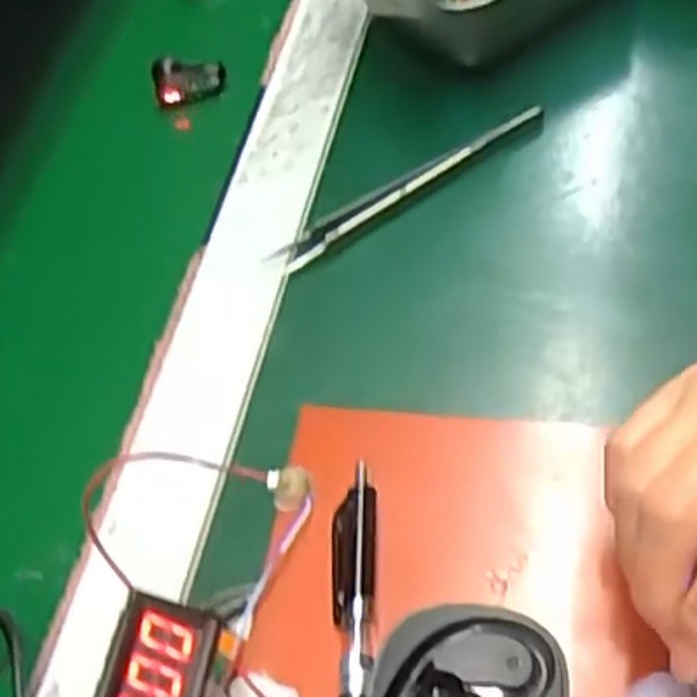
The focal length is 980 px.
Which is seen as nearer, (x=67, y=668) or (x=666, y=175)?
(x=67, y=668)

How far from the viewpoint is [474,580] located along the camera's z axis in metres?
0.326

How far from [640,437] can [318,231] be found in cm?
20.1

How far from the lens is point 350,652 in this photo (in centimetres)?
30.5

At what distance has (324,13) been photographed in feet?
1.806

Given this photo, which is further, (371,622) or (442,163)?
(442,163)

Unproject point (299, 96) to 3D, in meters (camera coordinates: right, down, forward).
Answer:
(-0.022, -0.121, 0.513)

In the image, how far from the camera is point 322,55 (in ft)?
1.730

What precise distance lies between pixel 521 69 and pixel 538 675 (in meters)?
0.340

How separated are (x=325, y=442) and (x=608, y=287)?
0.459ft

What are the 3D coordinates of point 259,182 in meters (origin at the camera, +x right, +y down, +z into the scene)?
(-0.040, -0.076, 0.484)

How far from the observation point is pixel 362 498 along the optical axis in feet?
1.116

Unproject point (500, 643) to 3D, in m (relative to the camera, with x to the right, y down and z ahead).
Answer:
(0.045, 0.089, 0.284)

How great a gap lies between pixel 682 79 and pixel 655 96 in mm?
20

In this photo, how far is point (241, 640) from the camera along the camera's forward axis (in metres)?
0.338

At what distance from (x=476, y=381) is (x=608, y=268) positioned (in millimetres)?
79

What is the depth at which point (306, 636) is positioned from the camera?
1.063 ft

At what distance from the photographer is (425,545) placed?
336 millimetres

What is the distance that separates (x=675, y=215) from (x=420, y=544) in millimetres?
200

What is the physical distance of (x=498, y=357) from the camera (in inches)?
15.61
